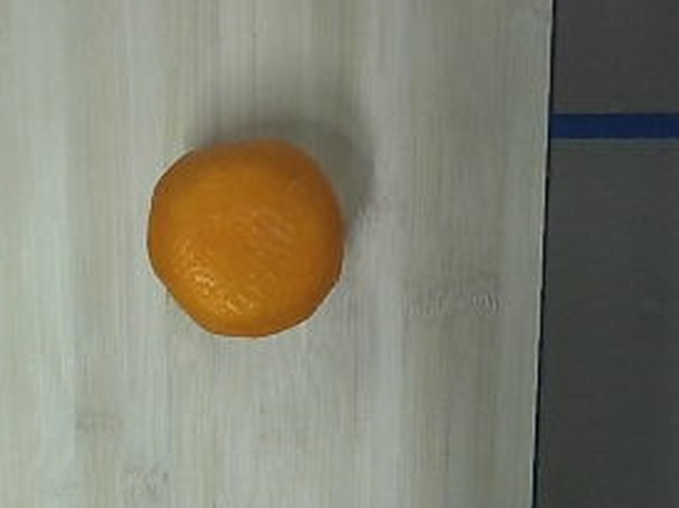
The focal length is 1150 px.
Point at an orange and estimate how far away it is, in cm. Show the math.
Pixel: (246, 236)
Opposite edges: (242, 141), (253, 339)
Apparent size = sqrt((253 - 242)^2 + (339 - 141)^2) = 198 px
True size ≈ 6.9 cm
Depth = focal length * true size / apparent size = 1150 * 6.9 / 198 = 40.1 cm
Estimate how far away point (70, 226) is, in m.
0.46
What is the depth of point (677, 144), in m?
0.46
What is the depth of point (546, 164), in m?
0.45
